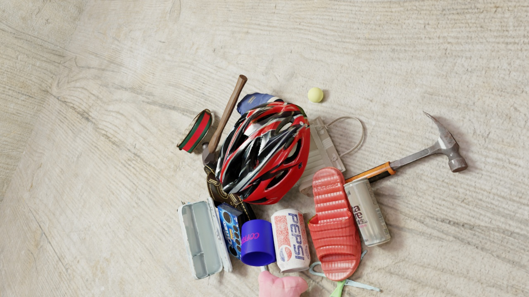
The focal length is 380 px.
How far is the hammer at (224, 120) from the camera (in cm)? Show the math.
Edge pixels: (240, 74), (204, 165)
True size across the view ~ 28.7 cm
Size in pixels = sqrt((240 - 204)**2 + (165 - 74)**2) = 98 px
Distance = focal length * true size / size in pixels = 380 * 28.7 / 98 = 111.3 cm
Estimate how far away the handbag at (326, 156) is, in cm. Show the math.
Edge pixels: (319, 116), (303, 194)
True size across the view ~ 19.5 cm
Size in pixels = sqrt((319 - 303)**2 + (194 - 116)**2) = 80 px
Distance = focal length * true size / size in pixels = 380 * 19.5 / 80 = 92.6 cm
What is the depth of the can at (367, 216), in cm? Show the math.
Edge pixels: (354, 180), (379, 244)
True size across the view ~ 14.3 cm
Size in pixels = sqrt((379 - 354)**2 + (244 - 180)**2) = 69 px
Distance = focal length * true size / size in pixels = 380 * 14.3 / 69 = 78.8 cm
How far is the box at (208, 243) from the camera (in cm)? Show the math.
Edge pixels: (195, 202), (213, 274)
True size across the view ~ 20.0 cm
Size in pixels = sqrt((213 - 195)**2 + (274 - 202)**2) = 74 px
Distance = focal length * true size / size in pixels = 380 * 20.0 / 74 = 102.7 cm
